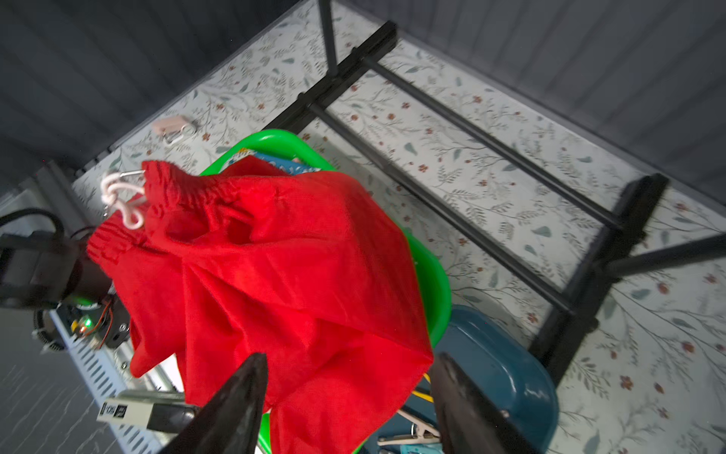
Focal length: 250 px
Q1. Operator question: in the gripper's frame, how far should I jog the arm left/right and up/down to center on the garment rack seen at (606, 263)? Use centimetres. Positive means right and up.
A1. 35.4, -11.8

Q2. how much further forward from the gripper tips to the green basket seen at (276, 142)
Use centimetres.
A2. 34.3

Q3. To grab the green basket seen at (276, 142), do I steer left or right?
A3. left

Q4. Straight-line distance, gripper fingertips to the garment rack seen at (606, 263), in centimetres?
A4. 44.0

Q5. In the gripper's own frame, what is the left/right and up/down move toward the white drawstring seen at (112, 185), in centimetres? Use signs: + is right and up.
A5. -19.6, 2.1

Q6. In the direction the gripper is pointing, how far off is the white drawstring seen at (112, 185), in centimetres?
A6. 13.3

